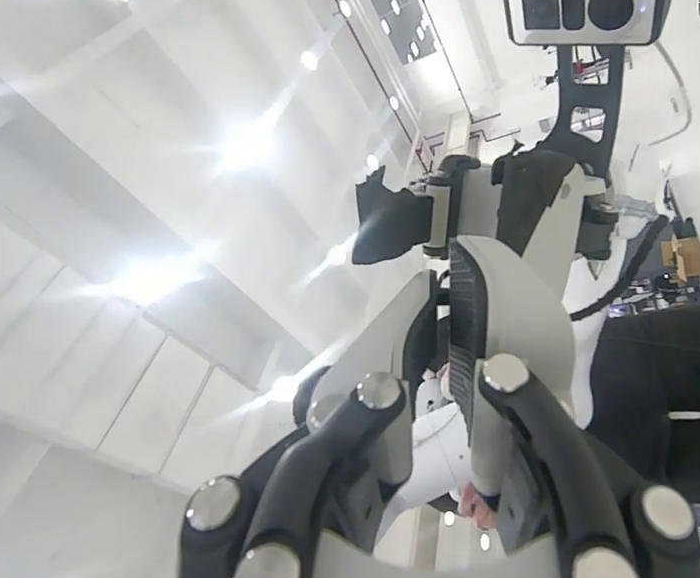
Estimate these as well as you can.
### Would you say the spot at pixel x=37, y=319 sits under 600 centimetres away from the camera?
Yes

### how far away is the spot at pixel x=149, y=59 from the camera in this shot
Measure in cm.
460 centimetres

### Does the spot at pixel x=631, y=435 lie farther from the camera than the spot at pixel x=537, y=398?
Yes

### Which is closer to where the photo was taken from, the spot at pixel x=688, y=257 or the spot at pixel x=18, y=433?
The spot at pixel x=688, y=257

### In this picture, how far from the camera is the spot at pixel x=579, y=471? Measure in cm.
7 centimetres

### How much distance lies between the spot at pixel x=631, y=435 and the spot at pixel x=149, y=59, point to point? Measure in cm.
516 centimetres

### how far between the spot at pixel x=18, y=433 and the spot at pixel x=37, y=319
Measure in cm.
85 centimetres

